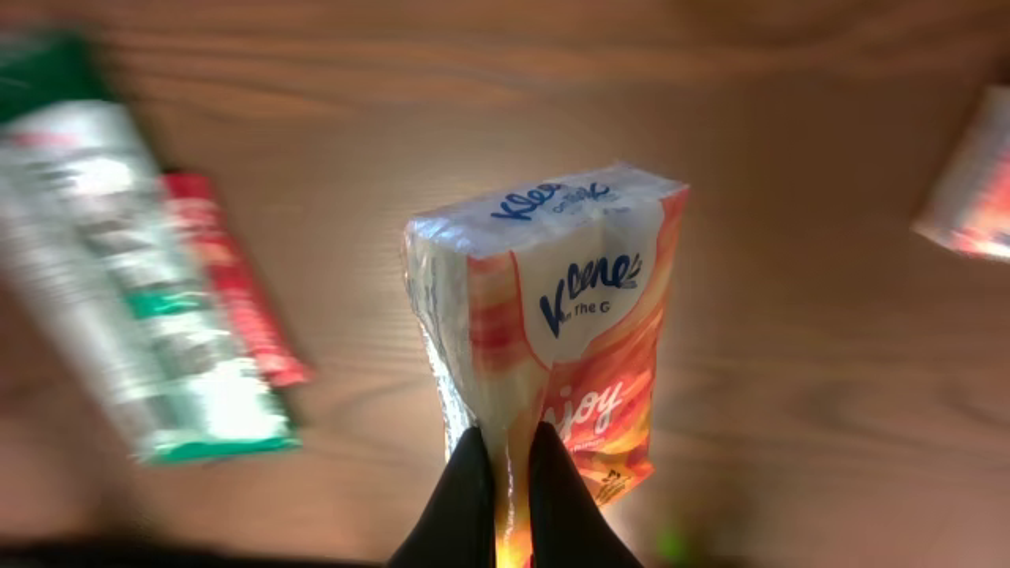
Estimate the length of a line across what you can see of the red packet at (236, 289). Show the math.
Physical size ≈ 15.8 cm
Edges: (177, 174), (286, 386)
Size in pixels = √((286 − 177)² + (386 − 174)²) = 238 px
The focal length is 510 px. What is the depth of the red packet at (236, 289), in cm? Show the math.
Distance = focal length × physical size ÷ size in pixels = 510 × 15.8 ÷ 238 = 33.9 cm
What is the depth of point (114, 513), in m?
0.477
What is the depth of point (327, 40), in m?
0.271
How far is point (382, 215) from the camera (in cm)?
31.0
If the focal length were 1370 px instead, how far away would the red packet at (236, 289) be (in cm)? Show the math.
Distance = focal length × physical size ÷ size in pixels = 1370 × 15.8 ÷ 238 = 90.9 cm
